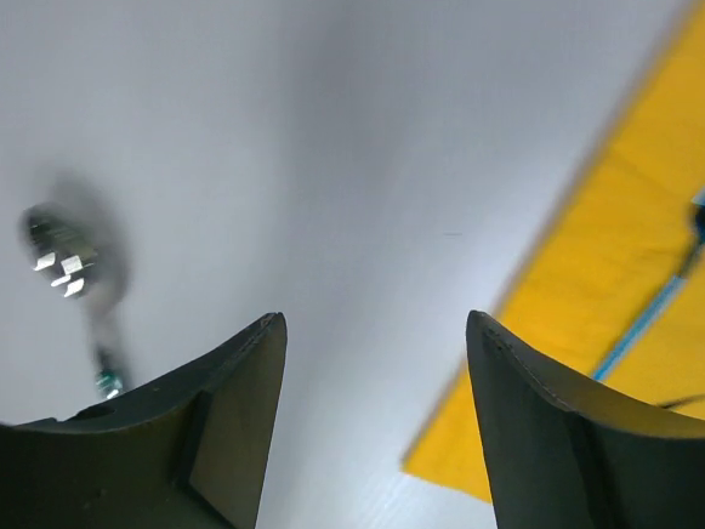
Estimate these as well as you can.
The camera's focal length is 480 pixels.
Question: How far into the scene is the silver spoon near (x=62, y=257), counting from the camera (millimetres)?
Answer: 214

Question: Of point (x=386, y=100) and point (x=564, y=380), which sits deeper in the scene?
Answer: point (x=386, y=100)

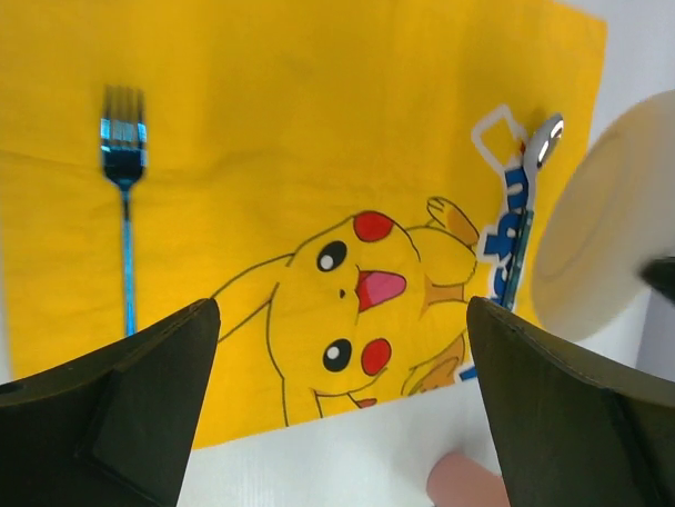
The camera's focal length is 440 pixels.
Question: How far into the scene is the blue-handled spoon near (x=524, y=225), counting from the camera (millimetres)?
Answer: 458

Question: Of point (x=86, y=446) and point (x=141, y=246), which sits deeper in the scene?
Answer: point (x=141, y=246)

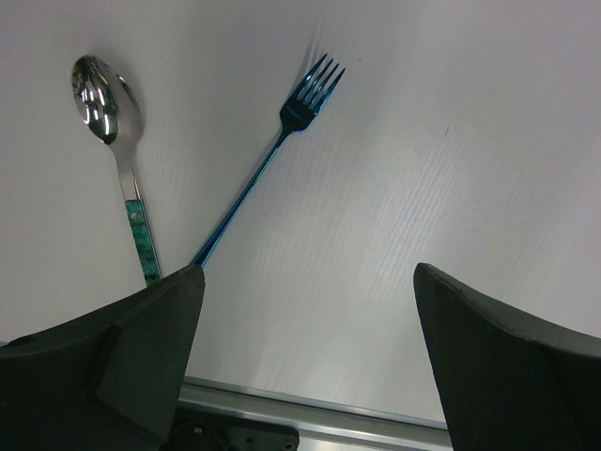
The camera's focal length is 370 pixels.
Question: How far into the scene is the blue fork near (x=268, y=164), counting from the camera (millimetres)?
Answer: 279

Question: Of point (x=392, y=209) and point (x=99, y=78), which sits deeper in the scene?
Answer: point (x=392, y=209)

